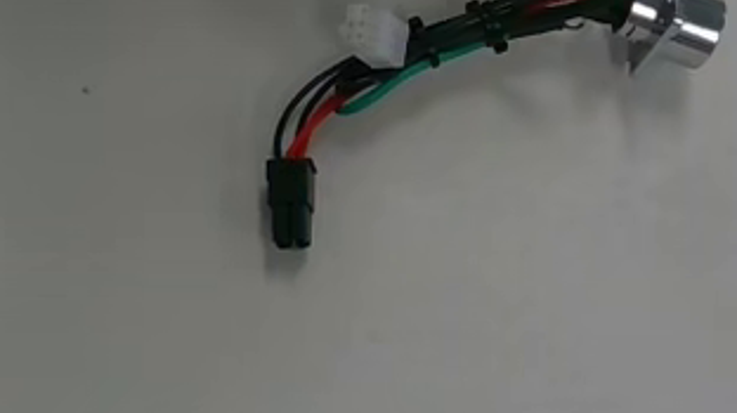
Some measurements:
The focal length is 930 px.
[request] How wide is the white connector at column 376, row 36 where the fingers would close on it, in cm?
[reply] 2.2 cm
